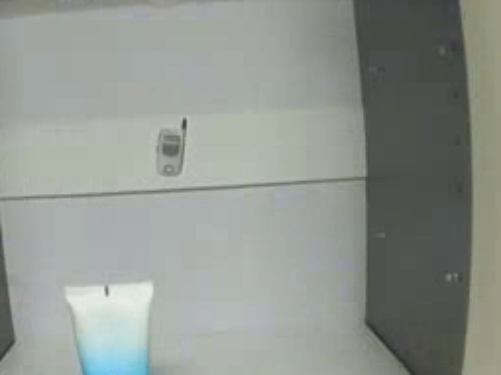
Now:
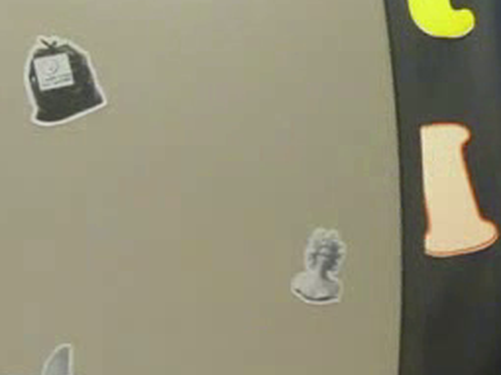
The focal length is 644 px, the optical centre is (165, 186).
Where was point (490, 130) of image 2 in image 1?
hidden
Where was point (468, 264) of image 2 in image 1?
hidden
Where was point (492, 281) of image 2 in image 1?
out of view
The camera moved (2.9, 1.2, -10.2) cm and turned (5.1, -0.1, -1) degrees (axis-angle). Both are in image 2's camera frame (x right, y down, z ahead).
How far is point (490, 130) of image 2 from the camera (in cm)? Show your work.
Same point in image 1: hidden, so can't triangulate
Depth ~ 130.9 cm
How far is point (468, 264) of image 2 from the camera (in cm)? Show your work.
Same point in image 1: hidden, so can't triangulate
Depth ~ 121.5 cm
